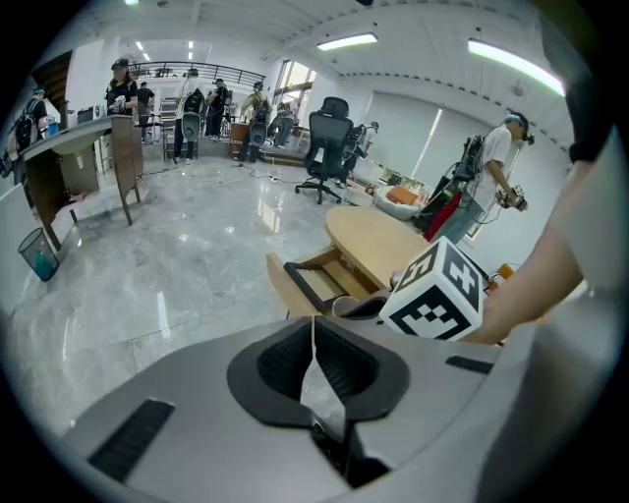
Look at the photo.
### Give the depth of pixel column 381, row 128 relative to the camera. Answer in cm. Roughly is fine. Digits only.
275

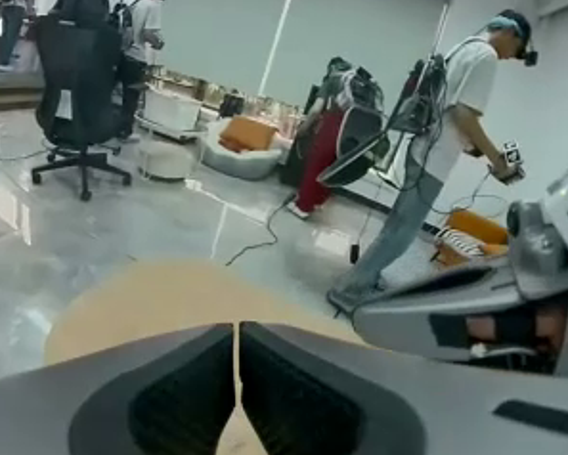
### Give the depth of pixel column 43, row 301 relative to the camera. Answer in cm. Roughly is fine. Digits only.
82

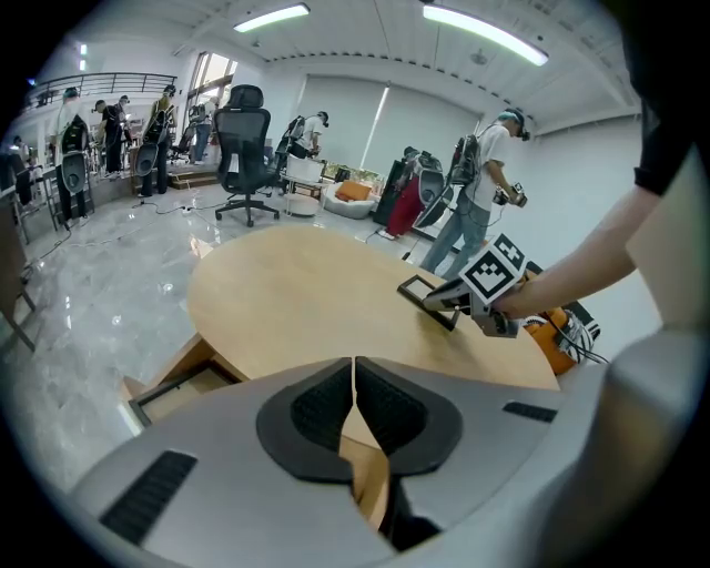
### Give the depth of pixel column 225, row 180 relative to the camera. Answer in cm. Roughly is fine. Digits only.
107

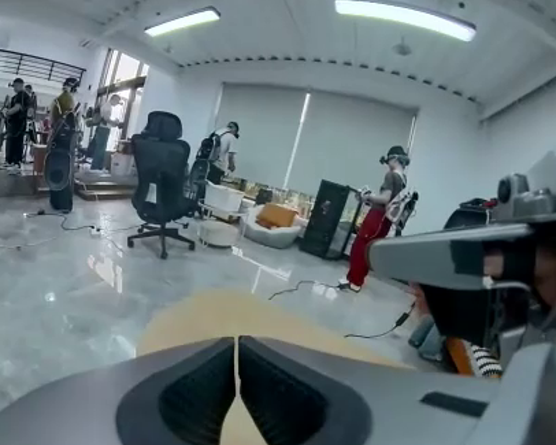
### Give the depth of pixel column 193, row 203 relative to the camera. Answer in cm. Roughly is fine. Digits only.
179

